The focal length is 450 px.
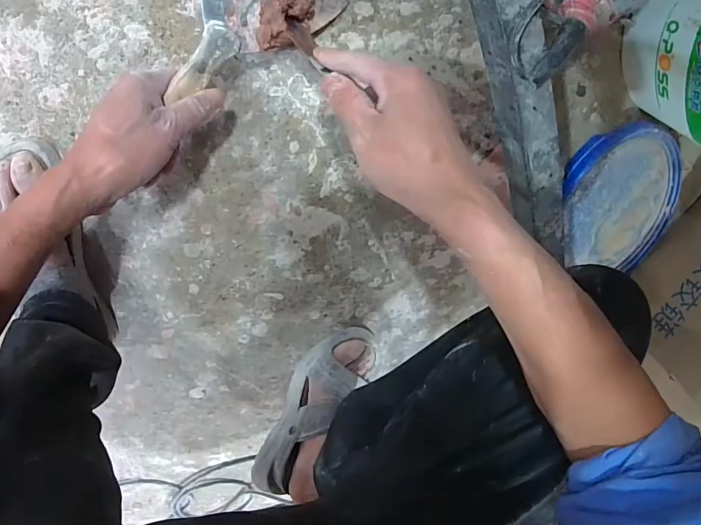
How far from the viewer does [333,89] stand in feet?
0.953

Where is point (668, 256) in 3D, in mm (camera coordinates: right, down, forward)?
(539, -15, 632)

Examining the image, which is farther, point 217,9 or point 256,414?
point 256,414

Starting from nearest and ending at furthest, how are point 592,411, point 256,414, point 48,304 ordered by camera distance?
point 592,411, point 48,304, point 256,414

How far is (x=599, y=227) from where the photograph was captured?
0.601 m

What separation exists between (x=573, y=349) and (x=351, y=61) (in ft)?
0.766

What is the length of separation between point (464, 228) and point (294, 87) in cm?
21.1

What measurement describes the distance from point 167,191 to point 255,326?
7.79 inches

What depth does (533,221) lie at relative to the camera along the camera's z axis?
0.386 meters

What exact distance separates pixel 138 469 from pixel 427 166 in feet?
2.225

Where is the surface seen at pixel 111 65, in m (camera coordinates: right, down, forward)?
(-0.195, -0.163, 0.307)

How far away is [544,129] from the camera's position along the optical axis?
1.077 ft

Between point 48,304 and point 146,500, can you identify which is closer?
point 48,304

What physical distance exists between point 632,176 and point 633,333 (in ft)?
1.117

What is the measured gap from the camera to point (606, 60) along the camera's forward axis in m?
0.440

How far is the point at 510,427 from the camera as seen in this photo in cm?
32.5

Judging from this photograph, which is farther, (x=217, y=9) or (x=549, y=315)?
(x=217, y=9)

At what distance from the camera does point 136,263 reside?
422 mm

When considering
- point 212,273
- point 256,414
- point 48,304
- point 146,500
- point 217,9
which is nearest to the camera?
point 217,9

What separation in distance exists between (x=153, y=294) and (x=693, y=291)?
75.4cm

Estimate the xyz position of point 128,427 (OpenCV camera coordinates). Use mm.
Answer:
(-317, 232, 559)

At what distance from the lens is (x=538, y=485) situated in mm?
307

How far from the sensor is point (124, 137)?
23.7 cm
